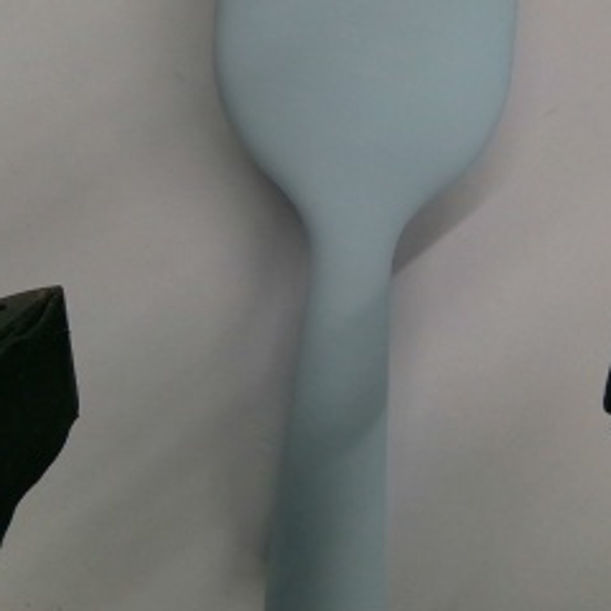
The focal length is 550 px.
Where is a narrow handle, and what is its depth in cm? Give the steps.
Position in the image: (327, 553)
Edge pixels: (288, 425), (385, 426)
Size in pixels = sqrt((385 - 288)**2 + (426 - 425)**2) = 97 px
Actual size ~ 2.3 cm
Depth = focal length * actual size / size in pixels = 550 * 2.3 / 97 = 13.0 cm
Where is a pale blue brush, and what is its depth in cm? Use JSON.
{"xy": [362, 82], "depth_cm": 12.1}
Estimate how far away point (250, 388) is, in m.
0.157
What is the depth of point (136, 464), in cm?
15.3
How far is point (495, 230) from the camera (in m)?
0.165
